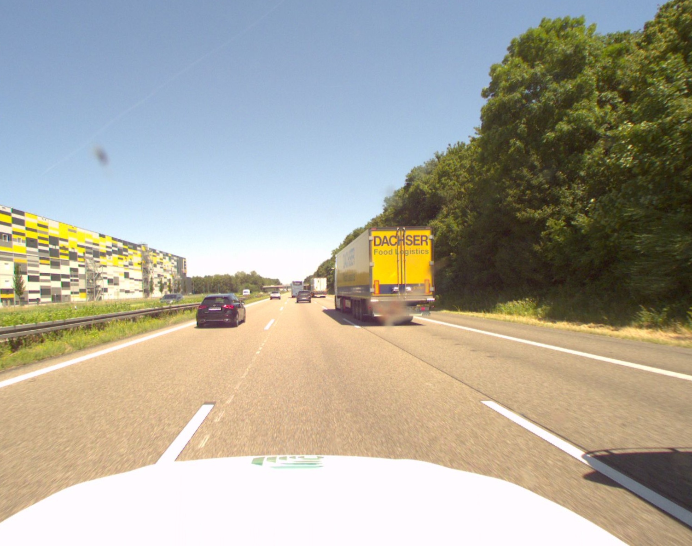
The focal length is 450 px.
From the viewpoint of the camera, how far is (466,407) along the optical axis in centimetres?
585

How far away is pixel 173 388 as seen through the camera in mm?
6864

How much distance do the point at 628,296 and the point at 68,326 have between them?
21.3 m

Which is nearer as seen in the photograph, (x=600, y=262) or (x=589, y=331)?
(x=589, y=331)

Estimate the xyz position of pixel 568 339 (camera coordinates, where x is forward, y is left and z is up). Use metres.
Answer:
(13.37, -6.03, -1.86)

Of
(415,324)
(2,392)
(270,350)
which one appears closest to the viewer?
(2,392)

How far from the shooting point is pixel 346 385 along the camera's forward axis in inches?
278

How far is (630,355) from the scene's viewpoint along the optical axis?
1039 centimetres

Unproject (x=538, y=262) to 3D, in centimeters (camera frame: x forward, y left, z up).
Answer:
(2614, -1021, 52)

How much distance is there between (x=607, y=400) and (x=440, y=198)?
43.9 meters

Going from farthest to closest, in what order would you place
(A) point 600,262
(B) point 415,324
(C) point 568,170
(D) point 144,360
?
(C) point 568,170
(A) point 600,262
(B) point 415,324
(D) point 144,360

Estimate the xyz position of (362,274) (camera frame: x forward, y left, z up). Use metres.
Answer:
(20.28, -0.59, -0.09)

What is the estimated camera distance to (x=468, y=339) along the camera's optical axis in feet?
43.8

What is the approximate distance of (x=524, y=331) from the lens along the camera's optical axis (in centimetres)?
1570

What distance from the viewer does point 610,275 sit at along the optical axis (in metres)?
21.8

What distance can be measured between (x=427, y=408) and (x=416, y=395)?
0.71 m

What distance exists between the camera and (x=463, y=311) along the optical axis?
27180 mm

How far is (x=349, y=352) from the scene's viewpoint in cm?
1075

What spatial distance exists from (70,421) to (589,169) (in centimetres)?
2676

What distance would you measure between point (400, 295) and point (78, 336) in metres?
11.2

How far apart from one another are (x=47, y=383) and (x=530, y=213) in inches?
956

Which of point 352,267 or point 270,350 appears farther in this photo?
point 352,267

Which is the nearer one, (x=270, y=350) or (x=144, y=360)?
(x=144, y=360)
